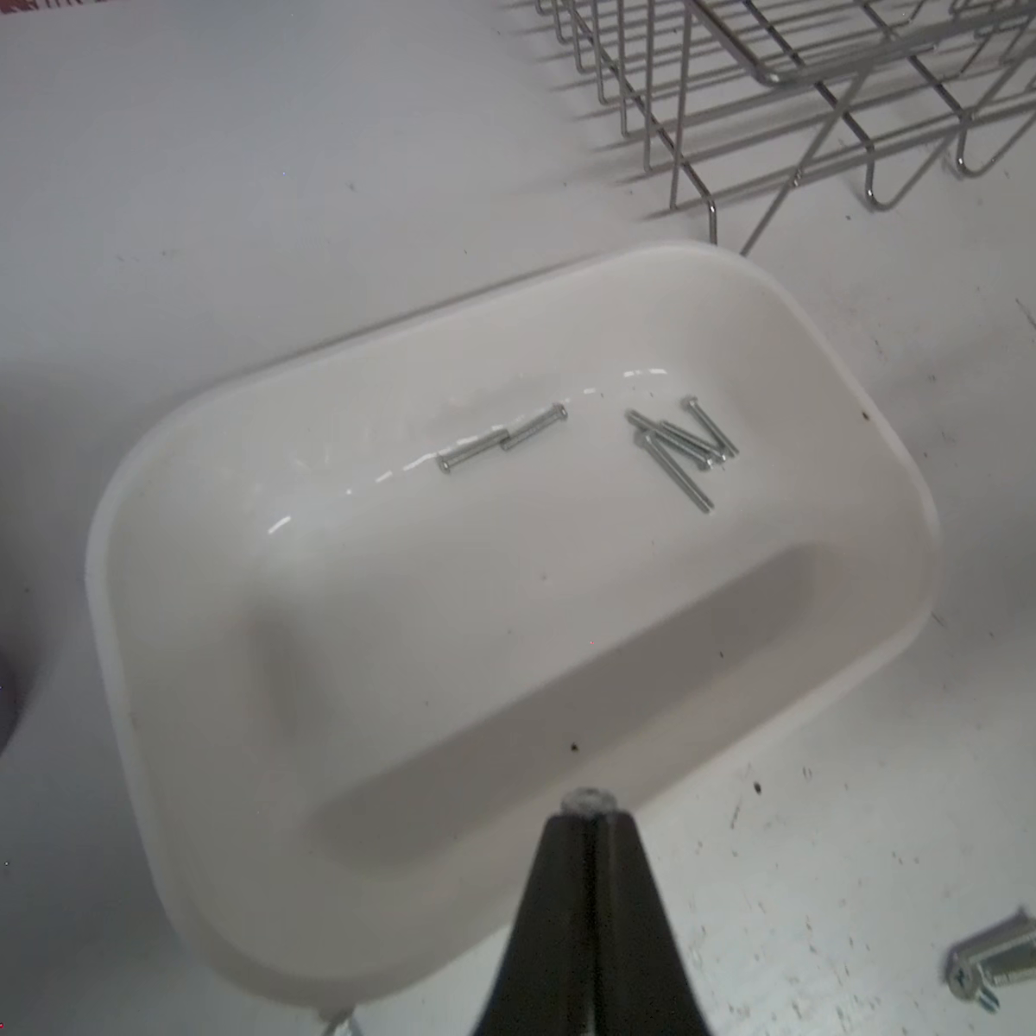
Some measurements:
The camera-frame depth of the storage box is 23 cm.
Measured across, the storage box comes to 25 cm.
